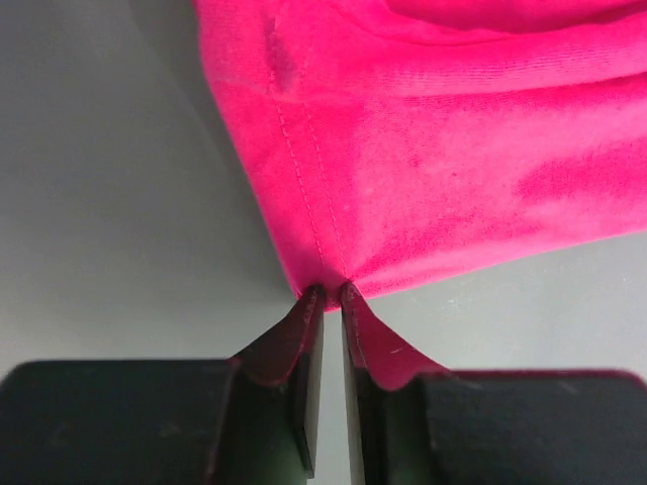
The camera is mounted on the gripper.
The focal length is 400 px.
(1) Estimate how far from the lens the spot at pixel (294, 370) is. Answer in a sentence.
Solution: The spot at pixel (294, 370) lies at roughly 2.8in from the camera.
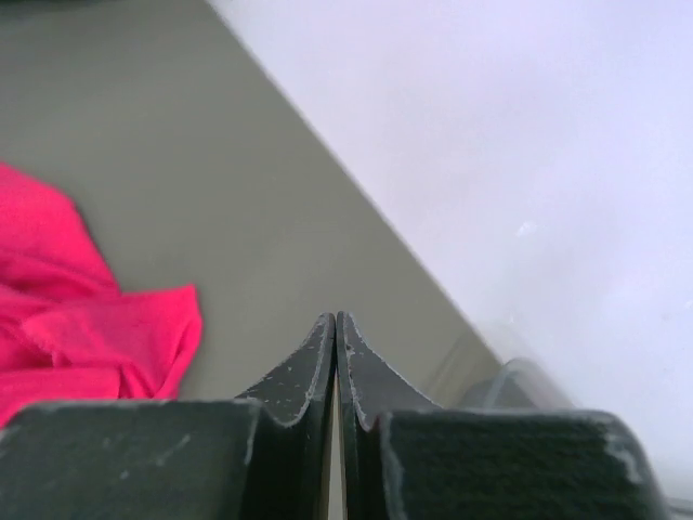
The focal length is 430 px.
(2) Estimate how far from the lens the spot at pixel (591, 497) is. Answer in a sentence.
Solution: The spot at pixel (591, 497) lies at roughly 1.2in from the camera.
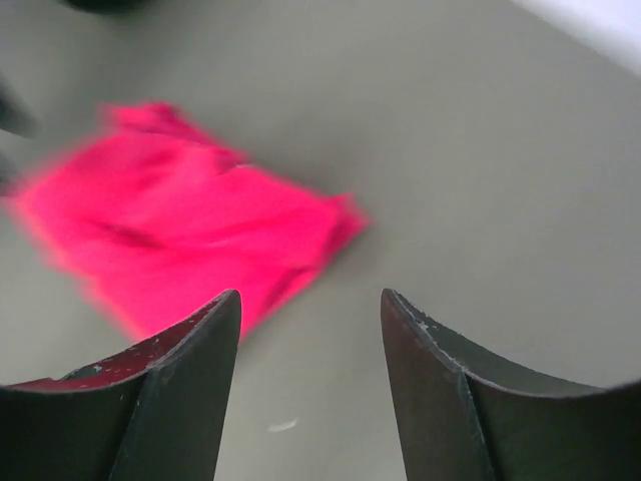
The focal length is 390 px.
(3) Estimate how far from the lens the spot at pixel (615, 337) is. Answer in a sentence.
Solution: The spot at pixel (615, 337) lies at roughly 10.7in from the camera.
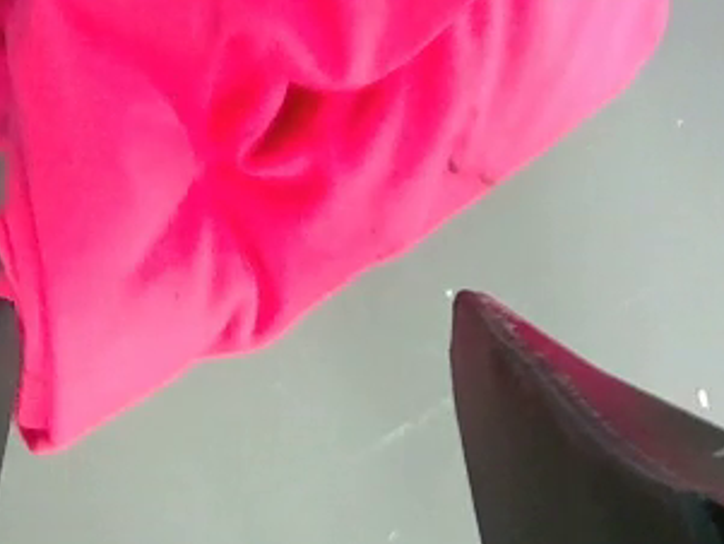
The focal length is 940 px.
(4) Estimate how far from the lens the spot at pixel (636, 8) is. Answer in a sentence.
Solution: The spot at pixel (636, 8) lies at roughly 10.2in from the camera.
